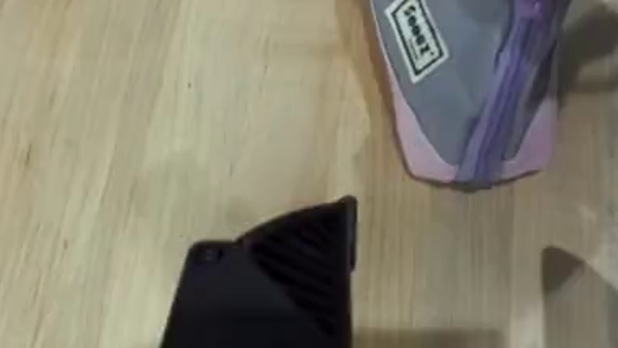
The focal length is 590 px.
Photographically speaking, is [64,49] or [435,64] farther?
[64,49]

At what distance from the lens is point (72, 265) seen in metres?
0.283

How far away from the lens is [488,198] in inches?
11.23

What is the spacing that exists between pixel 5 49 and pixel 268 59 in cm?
13.5

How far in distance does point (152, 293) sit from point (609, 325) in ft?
0.689

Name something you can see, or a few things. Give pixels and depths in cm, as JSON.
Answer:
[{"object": "bag", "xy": [470, 62], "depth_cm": 23.4}]

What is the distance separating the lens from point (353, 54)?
31.3 cm

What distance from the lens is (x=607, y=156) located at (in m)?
0.290

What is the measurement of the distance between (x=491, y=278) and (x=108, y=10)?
0.240 meters

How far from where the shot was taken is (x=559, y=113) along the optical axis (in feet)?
0.977

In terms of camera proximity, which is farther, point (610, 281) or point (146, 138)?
point (146, 138)

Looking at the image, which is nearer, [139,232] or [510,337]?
[510,337]

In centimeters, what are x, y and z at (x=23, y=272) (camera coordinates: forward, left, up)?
(28.3, 12.9, -4.5)

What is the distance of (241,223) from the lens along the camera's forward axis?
286 mm

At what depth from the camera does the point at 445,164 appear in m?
0.266

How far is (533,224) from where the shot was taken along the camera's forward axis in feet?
0.919

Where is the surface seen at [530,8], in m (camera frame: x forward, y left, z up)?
(0.205, -0.078, 0.058)

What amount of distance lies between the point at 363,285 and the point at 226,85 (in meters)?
0.123
